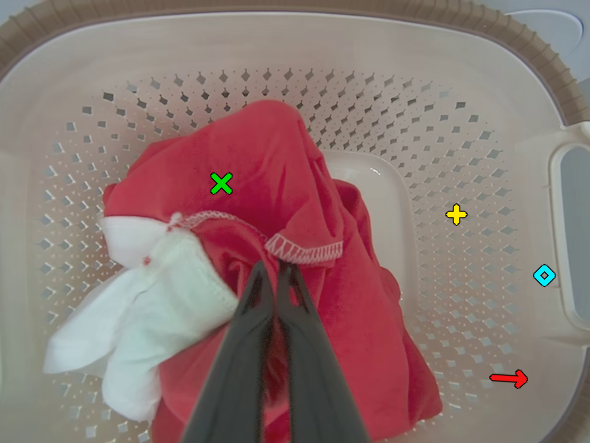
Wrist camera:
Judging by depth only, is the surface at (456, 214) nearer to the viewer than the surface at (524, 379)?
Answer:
no
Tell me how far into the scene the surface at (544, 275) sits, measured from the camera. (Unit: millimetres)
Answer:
Estimated at 143 mm.
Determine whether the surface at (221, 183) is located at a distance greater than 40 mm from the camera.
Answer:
yes
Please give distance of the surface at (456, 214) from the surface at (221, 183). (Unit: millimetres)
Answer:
Approximately 145 mm.
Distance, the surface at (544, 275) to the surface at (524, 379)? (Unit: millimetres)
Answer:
approx 52 mm
